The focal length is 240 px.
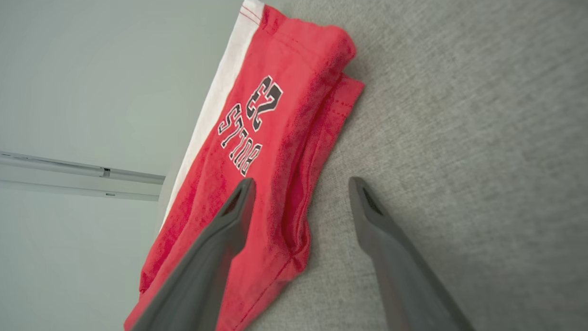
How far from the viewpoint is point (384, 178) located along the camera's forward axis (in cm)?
9.6

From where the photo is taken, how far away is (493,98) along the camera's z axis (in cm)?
7.2

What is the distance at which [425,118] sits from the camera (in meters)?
0.087

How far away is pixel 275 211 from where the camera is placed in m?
0.109

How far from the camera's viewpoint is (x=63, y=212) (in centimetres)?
87.2

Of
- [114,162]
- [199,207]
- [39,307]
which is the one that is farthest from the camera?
[114,162]

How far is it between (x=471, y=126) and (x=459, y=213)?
28 millimetres

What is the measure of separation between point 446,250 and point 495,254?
0.013 meters

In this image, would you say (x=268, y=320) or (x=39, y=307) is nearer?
(x=268, y=320)

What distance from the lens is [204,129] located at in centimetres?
22.6

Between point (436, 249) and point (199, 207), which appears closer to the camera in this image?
point (436, 249)

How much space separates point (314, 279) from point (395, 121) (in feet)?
0.268

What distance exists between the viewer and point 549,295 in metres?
0.056

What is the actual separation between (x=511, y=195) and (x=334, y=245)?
68 millimetres

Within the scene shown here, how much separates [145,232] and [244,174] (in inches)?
44.02

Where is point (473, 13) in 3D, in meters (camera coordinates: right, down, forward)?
(0.063, -0.054, 0.080)

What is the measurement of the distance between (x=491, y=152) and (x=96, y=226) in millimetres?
1237

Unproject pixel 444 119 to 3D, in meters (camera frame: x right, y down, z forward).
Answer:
(0.052, -0.016, 0.082)

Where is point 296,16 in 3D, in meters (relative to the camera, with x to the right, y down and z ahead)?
(0.002, -0.114, 0.179)

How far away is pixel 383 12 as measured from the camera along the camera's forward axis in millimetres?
111

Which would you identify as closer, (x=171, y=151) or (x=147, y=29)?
(x=147, y=29)

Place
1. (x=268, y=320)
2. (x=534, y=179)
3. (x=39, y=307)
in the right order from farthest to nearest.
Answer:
(x=39, y=307) → (x=268, y=320) → (x=534, y=179)

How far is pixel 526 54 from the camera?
0.219 feet
